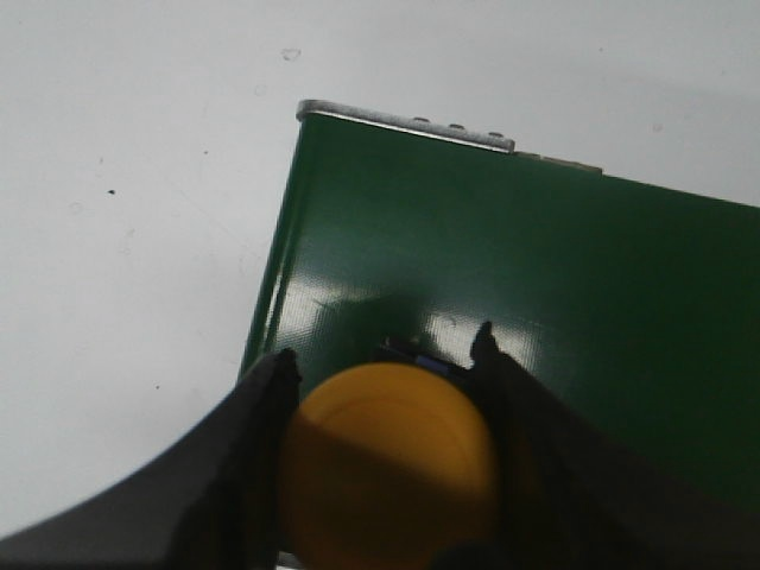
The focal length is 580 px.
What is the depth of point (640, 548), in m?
0.061
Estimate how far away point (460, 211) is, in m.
0.208
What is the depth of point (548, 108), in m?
0.281
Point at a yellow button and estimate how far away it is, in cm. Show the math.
Location: (388, 480)
Edge pixels: (279, 466), (495, 466)
Apparent span = 495 − 279 = 216 px
Real span ≈ 3.9 cm
Depth = focal length × real span / apparent span = 580 × 3.9 / 216 = 10.5 cm
